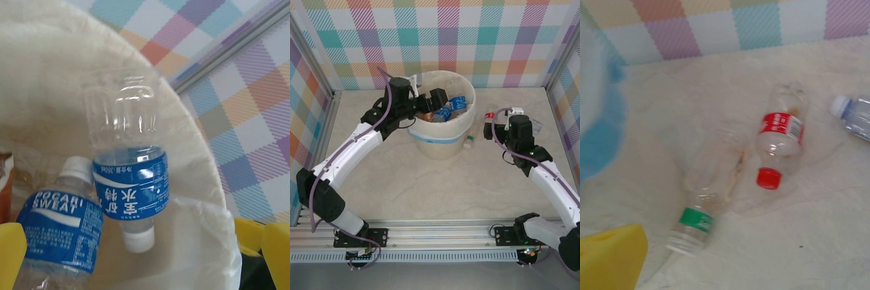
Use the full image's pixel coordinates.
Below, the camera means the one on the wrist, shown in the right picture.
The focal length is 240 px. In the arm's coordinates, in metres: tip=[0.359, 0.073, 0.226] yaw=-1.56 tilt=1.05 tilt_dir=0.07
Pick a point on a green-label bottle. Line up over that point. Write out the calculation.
Green-label bottle: pixel (697, 217)
Going straight down, the gripper lands at: (784, 278)
Offset right in the picture ≈ -0.095 m
Offset up in the picture ≈ 0.061 m
Picture right, in the arm's axes = (cos(yaw), sin(yaw)) = (cos(-1.56), sin(-1.56)) = (0.011, -1.000)
Picture up, in the arm's axes = (-sin(yaw), cos(yaw)) = (1.000, 0.011)
Move = offset right × picture right + offset up × picture up = -0.095 × (0.011, -1.000) + 0.061 × (1.000, 0.011) = (0.060, 0.096) m
New position = tip + move = (0.359, 0.073) + (0.060, 0.096) = (0.419, 0.169) m
Distance to move = √(0.060² + 0.096²) = 0.113 m
Lined up before the move (within 0.02 m)? 0.113 ≥ 0.02, so no
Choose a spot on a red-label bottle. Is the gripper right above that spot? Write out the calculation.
Red-label bottle: pixel (779, 136)
Going straight down, the gripper lands at: (784, 278)
Offset right in the picture ≈ 0.007 m, ignoring height (the point only appears left of the landing spot because of the viewpoint)
Offset up in the picture ≈ 0.157 m
Picture right, in the arm's axes = (cos(yaw), sin(yaw)) = (cos(-1.56), sin(-1.56)) = (0.011, -1.000)
Picture up, in the arm's axes = (-sin(yaw), cos(yaw)) = (1.000, 0.011)
Move = offset right × picture right + offset up × picture up = 0.007 × (0.011, -1.000) + 0.157 × (1.000, 0.011) = (0.157, -0.005) m
New position = tip + move = (0.359, 0.073) + (0.157, -0.005) = (0.516, 0.068) m
Distance to move = √(0.157² + (-0.005)²) = 0.157 m
Lined up (within 0.02 m)? 0.157 ≥ 0.02, so no
